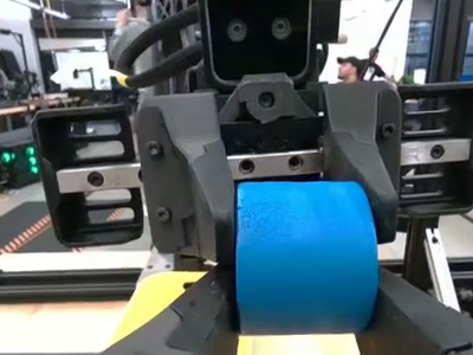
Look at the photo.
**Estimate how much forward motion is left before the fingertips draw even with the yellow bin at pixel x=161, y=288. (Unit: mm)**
Estimated 329 millimetres.

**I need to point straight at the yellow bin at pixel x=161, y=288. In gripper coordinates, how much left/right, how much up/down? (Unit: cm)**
Move 13.3 centimetres to the left and 19.8 centimetres down.

